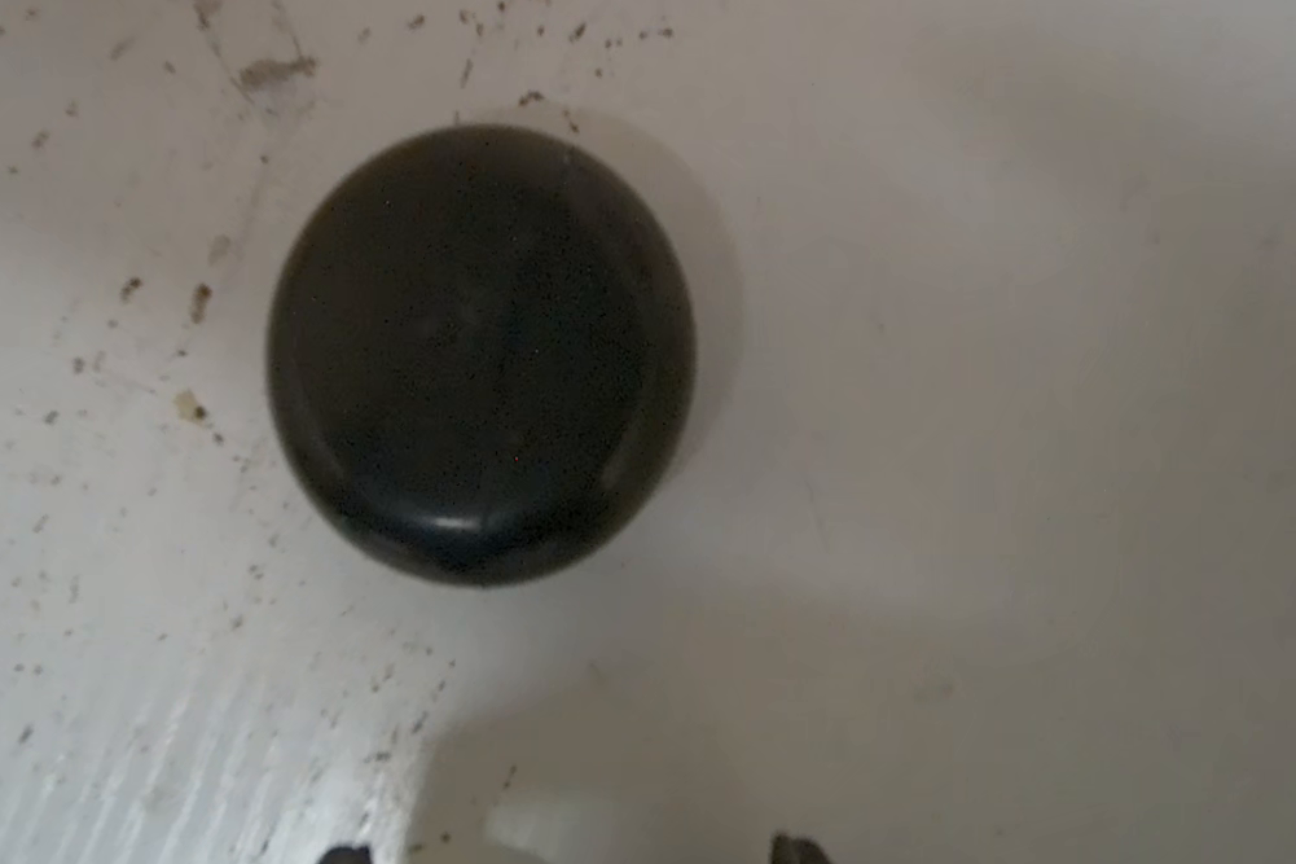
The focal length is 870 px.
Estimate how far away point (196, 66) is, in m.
0.121
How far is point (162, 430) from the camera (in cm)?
11.6
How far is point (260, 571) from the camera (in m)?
0.112
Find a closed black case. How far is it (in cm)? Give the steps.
Position in the image: (478, 356)
Opposite edges: (264, 355), (695, 355)
Apparent size = 695 − 264 = 431 px
Actual size ≈ 4.8 cm
Distance = focal length × actual size ÷ apparent size = 870 × 4.8 ÷ 431 = 9.7 cm
